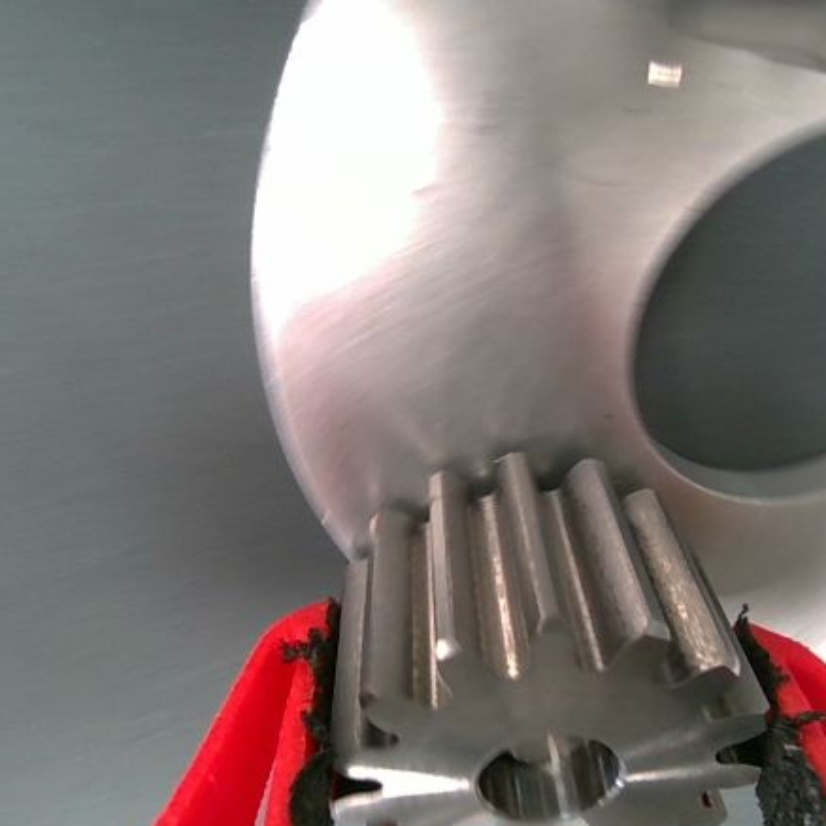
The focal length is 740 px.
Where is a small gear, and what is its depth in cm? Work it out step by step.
Pixel: (547, 687)
Opposite edges: (340, 658), (761, 691)
Size in the image = √((761 − 340)² + (691 − 658)²) = 422 px
Actual size ≈ 4.5 cm
Depth = focal length × actual size ÷ size in the image = 740 × 4.5 ÷ 422 = 7.9 cm
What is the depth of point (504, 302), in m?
0.085
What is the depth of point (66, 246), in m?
0.086
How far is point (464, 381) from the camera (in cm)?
9.0
